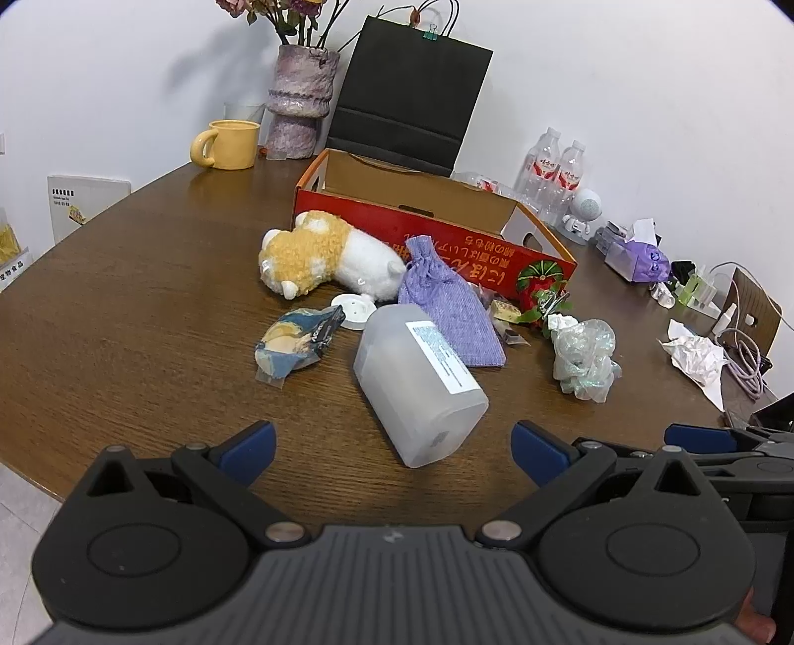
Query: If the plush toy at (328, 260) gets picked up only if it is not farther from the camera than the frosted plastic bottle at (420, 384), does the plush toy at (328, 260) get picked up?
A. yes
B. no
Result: B.
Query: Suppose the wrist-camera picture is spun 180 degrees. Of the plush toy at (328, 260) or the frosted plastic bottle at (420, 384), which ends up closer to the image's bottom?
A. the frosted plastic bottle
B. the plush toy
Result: B.
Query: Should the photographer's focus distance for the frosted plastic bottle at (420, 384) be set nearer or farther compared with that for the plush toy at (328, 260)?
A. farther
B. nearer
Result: B.
